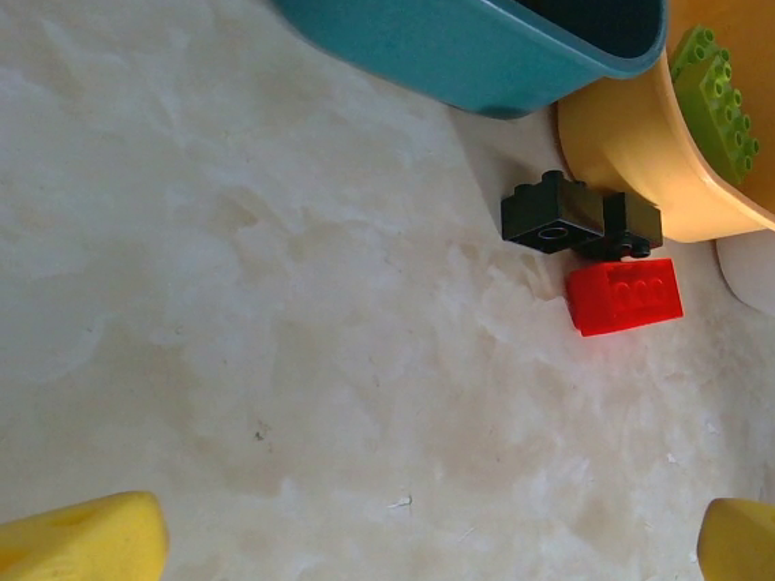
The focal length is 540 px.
Prompt: Taking the red lego seen at (x=614, y=296) as zero, is the gripper's sideways error toward the camera's right or left?
Response: left

Prompt: To grab the red lego seen at (x=614, y=296), should the gripper head right or left in the camera's view?
Response: right

